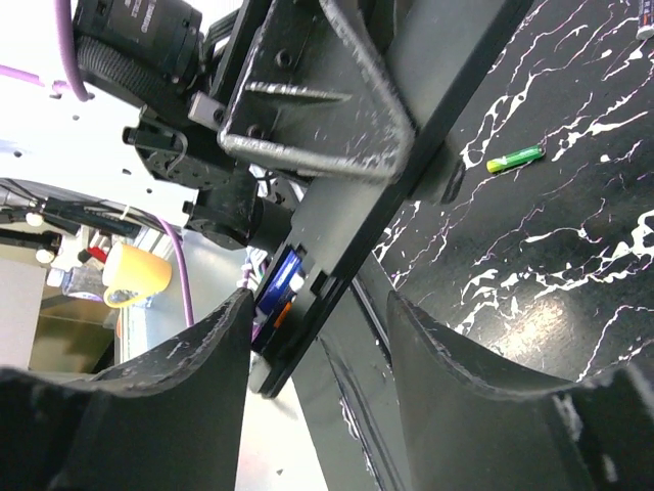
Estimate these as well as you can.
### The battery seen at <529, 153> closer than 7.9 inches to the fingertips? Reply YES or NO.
NO

